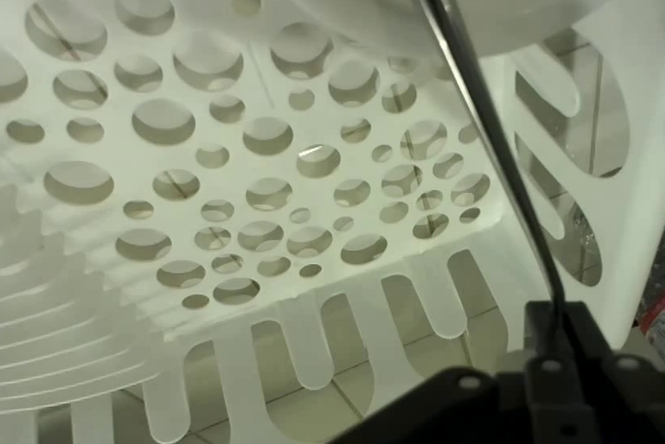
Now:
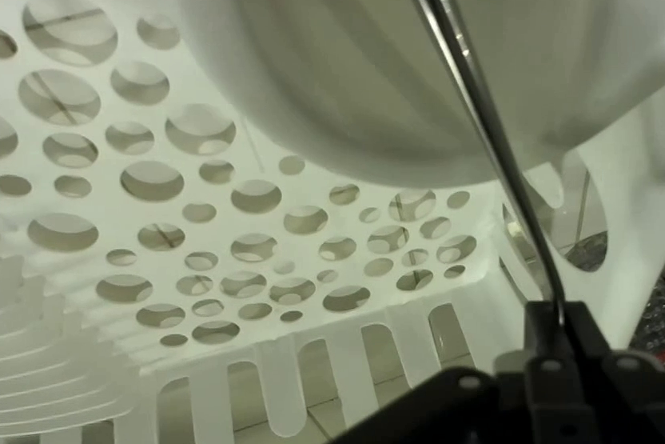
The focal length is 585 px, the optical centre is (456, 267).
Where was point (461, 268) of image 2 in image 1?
[476, 211]
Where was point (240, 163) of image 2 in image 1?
[249, 99]
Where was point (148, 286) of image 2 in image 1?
[166, 243]
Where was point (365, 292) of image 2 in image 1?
[382, 242]
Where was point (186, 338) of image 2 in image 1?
[208, 299]
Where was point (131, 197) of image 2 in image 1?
[143, 141]
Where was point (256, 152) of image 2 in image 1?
[265, 83]
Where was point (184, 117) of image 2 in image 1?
[191, 53]
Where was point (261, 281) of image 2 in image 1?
[278, 234]
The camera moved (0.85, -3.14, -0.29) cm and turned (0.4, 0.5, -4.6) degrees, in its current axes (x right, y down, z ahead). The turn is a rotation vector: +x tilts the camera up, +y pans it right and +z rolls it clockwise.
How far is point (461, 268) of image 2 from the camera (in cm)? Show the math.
In image 1: (476, 211)
Lens distortion: small
With the camera's turn undone = (476, 211) rotated by (-0.4, -0.5, 4.6) degrees = (475, 217)
Disparity in y = 217 − 268 = -51 px
Pixels from centre = 217 − 267 = -50 px
Depth = (focal length × move down − pixels from centre × move ahead) ÷ disparity = (585 × (-3.14) − (-50) × (-0.29)) ÷ (-51) = (-1836.9 − 14.5) ÷ (-51) = -1851.4 ÷ (-51) = 36.3 cm
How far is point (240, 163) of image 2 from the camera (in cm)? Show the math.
In image 1: (249, 99)
Lens distortion: small
With the camera's turn undone = (249, 99) rotated by (-0.4, -0.5, 4.6) degrees = (258, 87)
Disparity in y = 87 − 163 = -76 px
Pixels from centre = 87 − 267 = -180 px
Depth = (focal length × move down − pixels from centre × move ahead) ÷ disparity = (585 × (-3.14) − (-180) × (-0.29)) ÷ (-76) = (-1836.9 − 52.2) ÷ (-76) = -1889.1 ÷ (-76) = 24.9 cm
